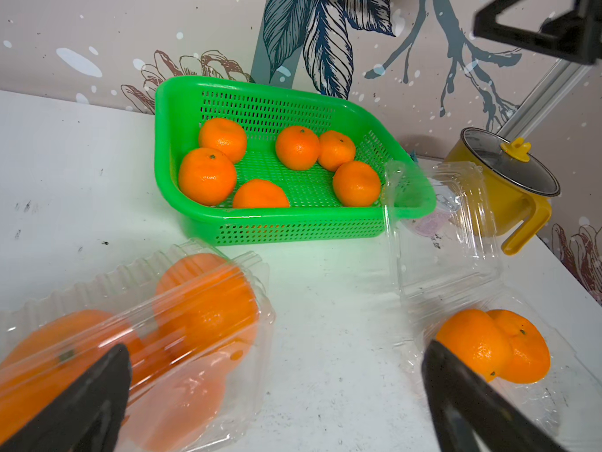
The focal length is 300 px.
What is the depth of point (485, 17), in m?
0.208
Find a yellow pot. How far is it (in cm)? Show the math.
Location: (523, 182)
Opposite edges: (473, 127), (539, 230)
Size in the image = sqrt((539 - 473)**2 + (230 - 127)**2) = 122 px
Physical size ~ 19.7 cm
Distance = focal length * physical size / size in the image = 300 * 19.7 / 122 = 48.4 cm
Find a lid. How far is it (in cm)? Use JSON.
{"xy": [505, 156], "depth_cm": 49.9}
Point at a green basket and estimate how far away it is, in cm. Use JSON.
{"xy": [192, 100], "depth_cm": 45.5}
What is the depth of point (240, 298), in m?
0.188
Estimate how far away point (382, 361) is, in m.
0.331
